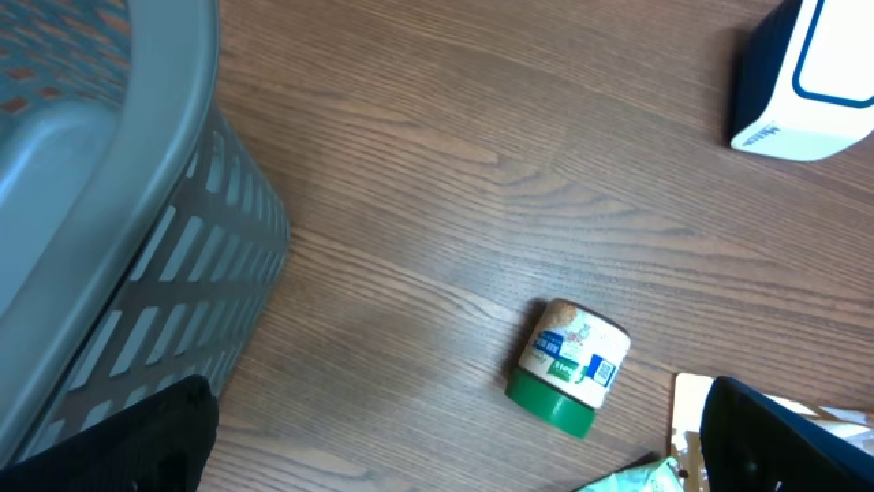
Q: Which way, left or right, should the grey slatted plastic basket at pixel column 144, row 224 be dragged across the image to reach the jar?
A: Right.
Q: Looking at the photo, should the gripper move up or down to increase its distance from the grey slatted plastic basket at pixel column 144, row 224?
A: Down.
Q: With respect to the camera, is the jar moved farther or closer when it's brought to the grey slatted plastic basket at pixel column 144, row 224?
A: Closer.
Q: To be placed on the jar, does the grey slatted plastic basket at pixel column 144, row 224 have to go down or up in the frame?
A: Down.
